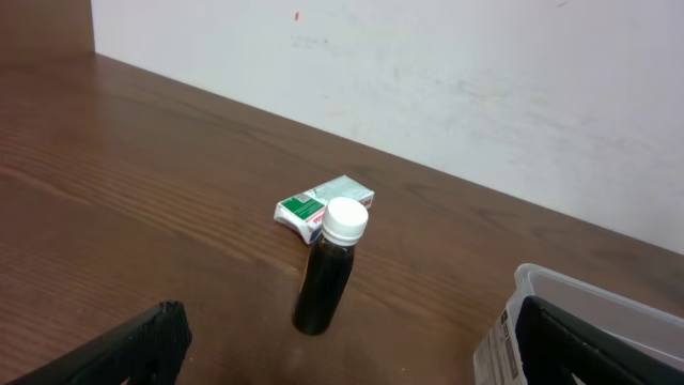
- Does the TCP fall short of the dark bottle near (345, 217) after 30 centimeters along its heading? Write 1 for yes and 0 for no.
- 0
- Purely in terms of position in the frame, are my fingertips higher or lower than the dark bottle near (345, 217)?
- lower
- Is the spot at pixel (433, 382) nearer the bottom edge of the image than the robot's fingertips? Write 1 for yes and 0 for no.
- 1
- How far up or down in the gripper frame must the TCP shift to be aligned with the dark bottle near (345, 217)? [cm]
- down: 4.4 centimeters
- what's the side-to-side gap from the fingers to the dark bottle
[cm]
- right: 0.1 centimeters
